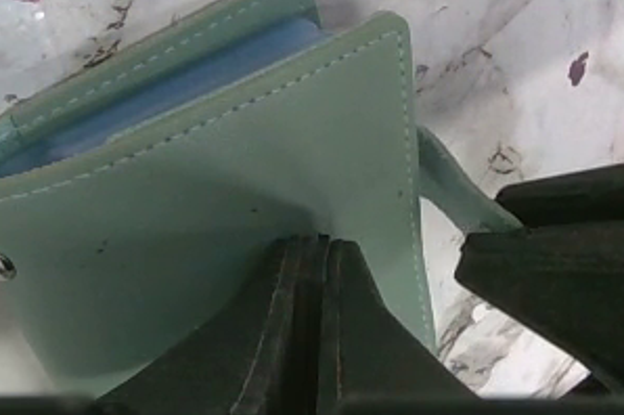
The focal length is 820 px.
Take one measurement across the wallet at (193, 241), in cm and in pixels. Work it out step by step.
True span ≈ 7.7 cm
Edges: (24, 330), (416, 126)
Span in the image = √((416 − 24)² + (330 − 126)²) = 442 px
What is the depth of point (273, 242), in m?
0.137
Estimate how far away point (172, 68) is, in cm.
14.1
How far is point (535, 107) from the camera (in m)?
0.220
